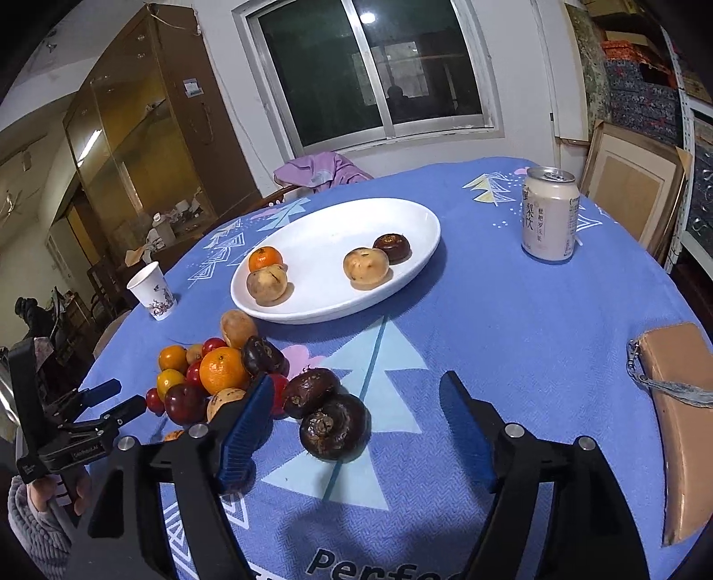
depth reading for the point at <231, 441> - 7 cm
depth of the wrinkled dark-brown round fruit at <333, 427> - 16 cm
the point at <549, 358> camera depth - 16 cm
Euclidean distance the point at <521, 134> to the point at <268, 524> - 158 cm
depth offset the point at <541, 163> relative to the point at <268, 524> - 93 cm
